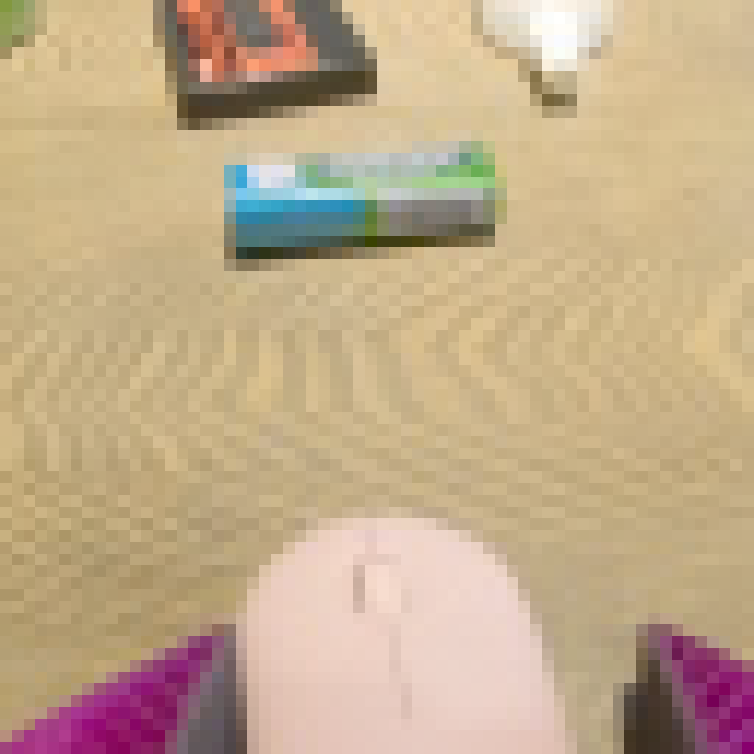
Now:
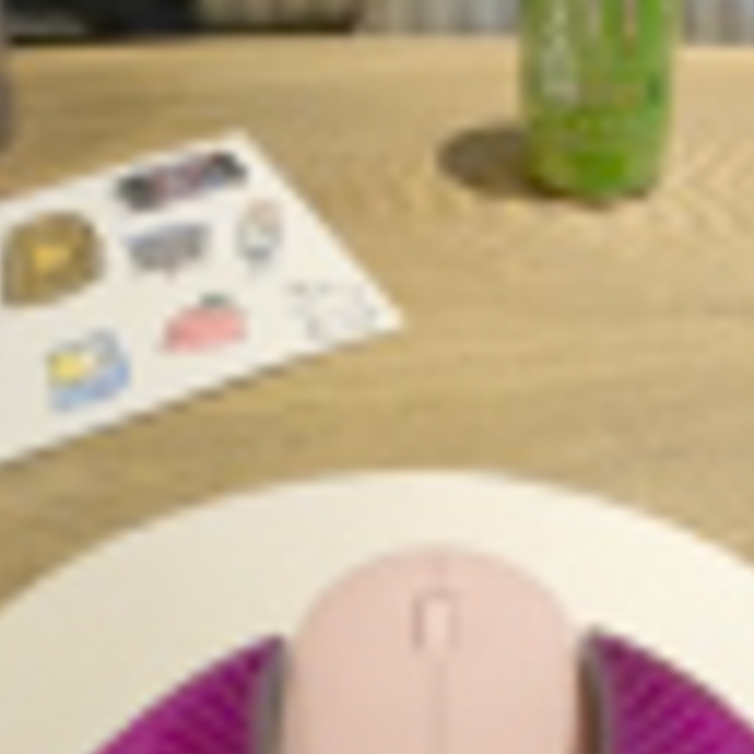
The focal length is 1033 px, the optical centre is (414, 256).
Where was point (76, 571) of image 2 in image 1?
out of view
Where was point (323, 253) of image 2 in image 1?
out of view
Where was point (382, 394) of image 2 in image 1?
out of view
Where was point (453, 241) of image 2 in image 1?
out of view
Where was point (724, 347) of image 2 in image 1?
out of view
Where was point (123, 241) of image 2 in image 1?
out of view
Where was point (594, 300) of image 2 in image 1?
out of view
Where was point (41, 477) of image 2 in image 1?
out of view
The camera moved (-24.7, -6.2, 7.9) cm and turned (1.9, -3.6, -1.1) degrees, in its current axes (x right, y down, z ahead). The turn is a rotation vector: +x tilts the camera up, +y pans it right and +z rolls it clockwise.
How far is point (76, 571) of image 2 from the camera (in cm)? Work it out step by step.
Same point in image 1: out of view, so can't triangulate
Depth by eye ≈ 24.2 cm
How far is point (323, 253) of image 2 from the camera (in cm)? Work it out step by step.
Same point in image 1: out of view, so can't triangulate
Depth by eye ≈ 36.0 cm
